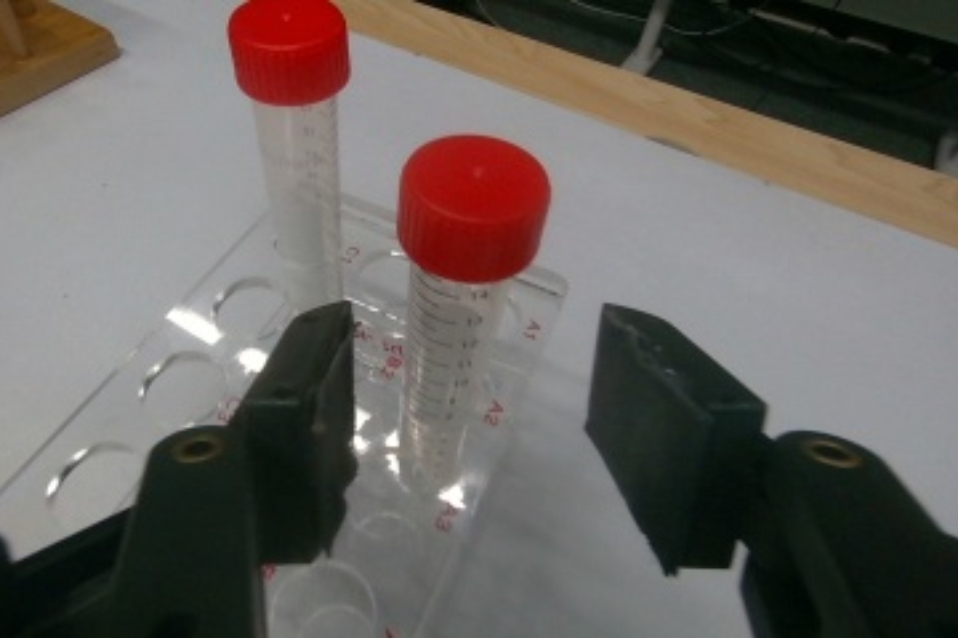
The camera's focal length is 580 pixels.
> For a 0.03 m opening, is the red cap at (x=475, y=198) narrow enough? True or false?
True
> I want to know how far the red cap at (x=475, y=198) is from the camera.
0.076 m
